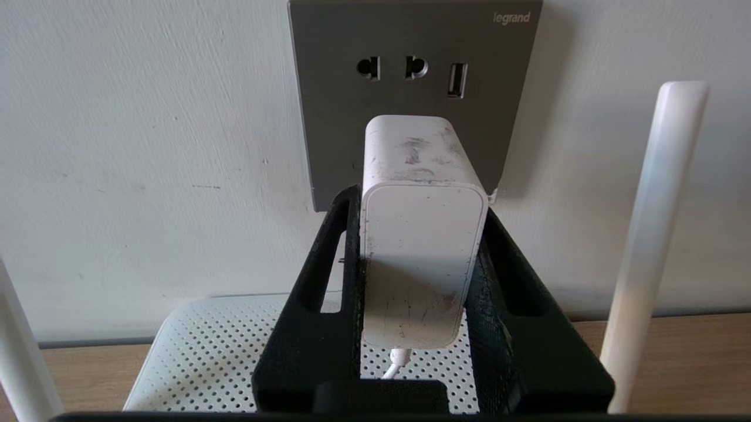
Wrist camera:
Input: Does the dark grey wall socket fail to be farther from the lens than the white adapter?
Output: no
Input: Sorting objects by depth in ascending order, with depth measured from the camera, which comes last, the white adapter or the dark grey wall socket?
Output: the dark grey wall socket
